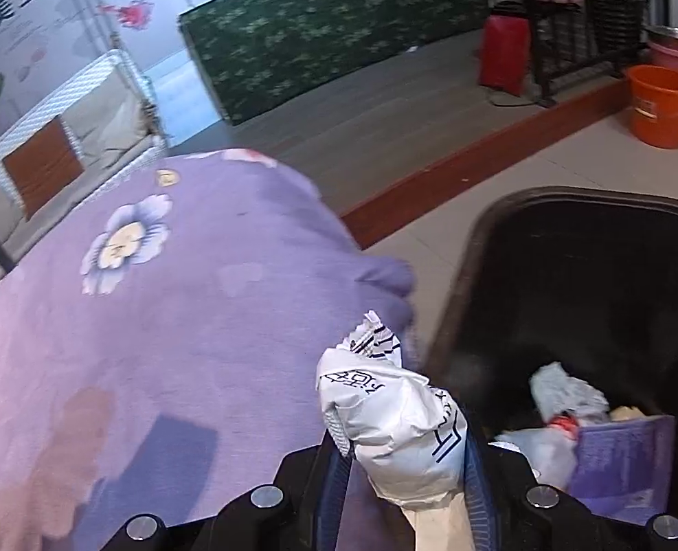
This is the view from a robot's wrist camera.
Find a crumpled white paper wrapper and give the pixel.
(397, 427)
